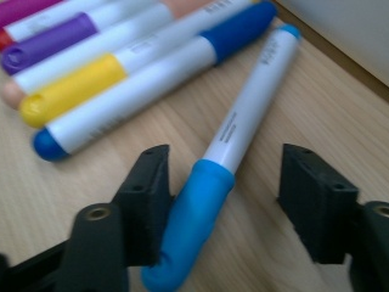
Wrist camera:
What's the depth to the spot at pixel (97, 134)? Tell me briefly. The depth of the spot at pixel (97, 134) is 11.4 centimetres.
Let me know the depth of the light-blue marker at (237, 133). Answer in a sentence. The distance between the lens and the light-blue marker at (237, 133) is 10.6 centimetres.
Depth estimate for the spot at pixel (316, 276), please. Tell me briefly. The depth of the spot at pixel (316, 276) is 9.5 centimetres.
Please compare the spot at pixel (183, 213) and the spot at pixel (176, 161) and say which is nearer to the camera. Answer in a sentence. Of the spot at pixel (183, 213) and the spot at pixel (176, 161), the camera is closer to the spot at pixel (183, 213).
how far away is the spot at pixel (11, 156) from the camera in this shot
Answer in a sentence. The distance between the lens and the spot at pixel (11, 156) is 11.7 centimetres.
